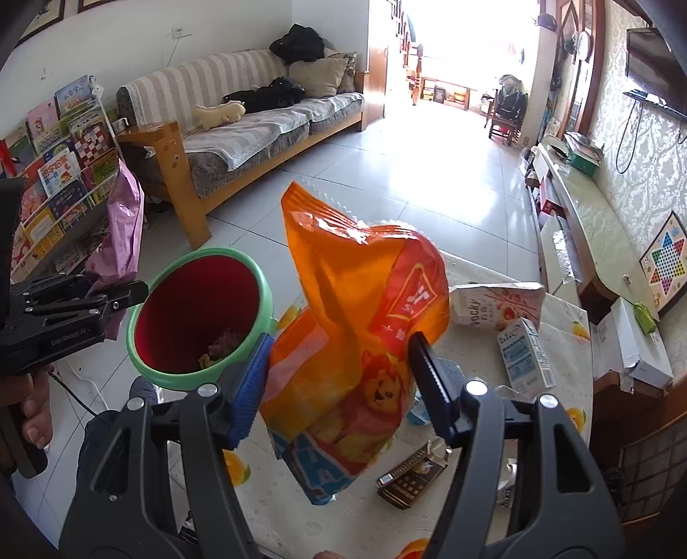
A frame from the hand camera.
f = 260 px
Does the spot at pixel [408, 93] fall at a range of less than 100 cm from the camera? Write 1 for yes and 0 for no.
0
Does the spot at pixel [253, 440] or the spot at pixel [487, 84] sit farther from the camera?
the spot at pixel [487, 84]
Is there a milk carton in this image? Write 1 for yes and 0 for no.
1
